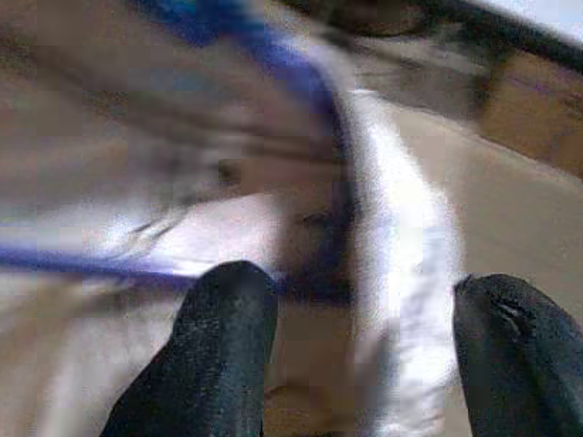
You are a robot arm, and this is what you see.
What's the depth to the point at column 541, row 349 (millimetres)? 69 millimetres
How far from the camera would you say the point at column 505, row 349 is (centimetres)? 7 centimetres
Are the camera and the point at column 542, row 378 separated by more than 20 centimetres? no
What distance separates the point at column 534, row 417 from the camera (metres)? 0.07 metres
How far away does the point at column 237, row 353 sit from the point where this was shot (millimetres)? 72 millimetres
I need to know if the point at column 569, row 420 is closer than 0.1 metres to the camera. yes
